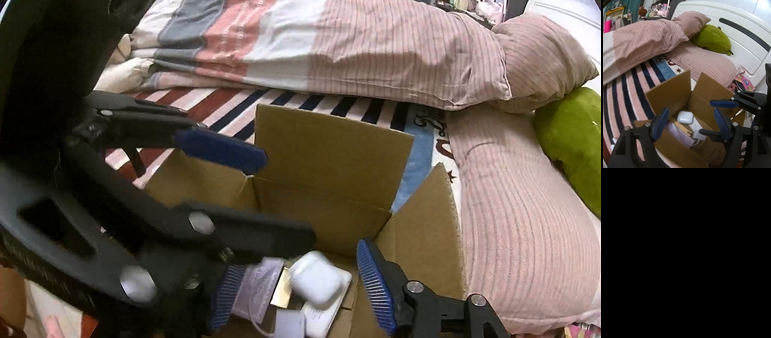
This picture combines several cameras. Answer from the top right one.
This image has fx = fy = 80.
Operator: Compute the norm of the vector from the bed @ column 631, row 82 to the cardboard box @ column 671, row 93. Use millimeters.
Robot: 285 mm
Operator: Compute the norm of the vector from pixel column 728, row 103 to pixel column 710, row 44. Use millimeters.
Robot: 499 mm
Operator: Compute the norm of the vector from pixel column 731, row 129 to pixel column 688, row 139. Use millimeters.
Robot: 174 mm
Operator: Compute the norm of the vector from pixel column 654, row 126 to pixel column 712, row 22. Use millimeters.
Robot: 871 mm
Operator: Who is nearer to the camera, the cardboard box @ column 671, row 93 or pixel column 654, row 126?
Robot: Pixel column 654, row 126
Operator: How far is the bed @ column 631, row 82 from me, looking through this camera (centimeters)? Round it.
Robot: 32 cm
